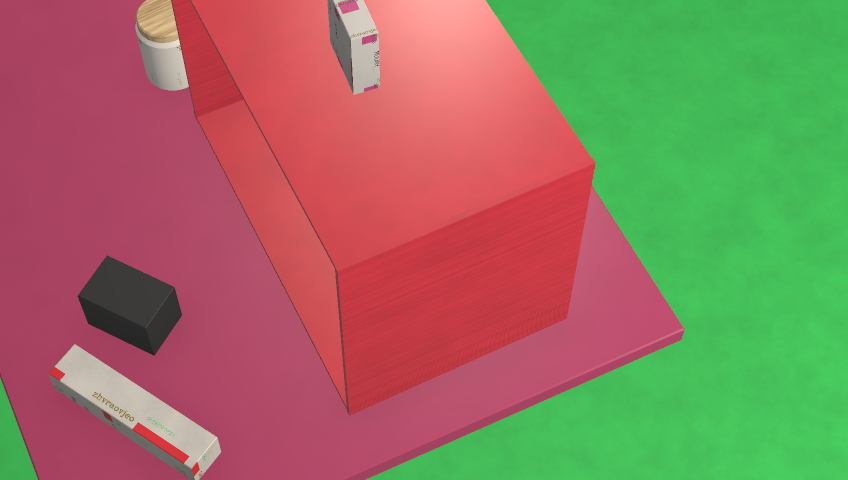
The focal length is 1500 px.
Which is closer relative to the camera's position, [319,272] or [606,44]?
[319,272]

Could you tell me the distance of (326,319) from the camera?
1.746 m

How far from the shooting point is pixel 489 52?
61.19 inches

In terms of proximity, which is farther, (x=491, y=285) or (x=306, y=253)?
(x=306, y=253)

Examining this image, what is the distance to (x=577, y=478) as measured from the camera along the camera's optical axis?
7.605 feet

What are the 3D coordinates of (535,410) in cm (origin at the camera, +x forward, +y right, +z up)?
(237.8, 17.7, -27.0)

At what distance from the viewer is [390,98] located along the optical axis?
4.994ft

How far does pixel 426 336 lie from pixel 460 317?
0.042 m

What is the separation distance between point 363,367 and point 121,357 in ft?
1.007

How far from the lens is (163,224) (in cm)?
182.0

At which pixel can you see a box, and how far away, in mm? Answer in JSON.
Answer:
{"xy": [130, 305], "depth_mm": 1684}

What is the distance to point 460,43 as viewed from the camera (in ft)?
5.119

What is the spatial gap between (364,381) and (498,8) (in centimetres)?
132.6

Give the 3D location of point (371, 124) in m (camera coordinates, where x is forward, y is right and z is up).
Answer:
(1.505, -0.053, 0.116)

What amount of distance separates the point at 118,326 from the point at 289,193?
27.3cm

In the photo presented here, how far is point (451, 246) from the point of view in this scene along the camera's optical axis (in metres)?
1.481

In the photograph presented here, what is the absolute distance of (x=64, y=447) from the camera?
1.667m

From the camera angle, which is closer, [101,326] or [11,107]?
[101,326]
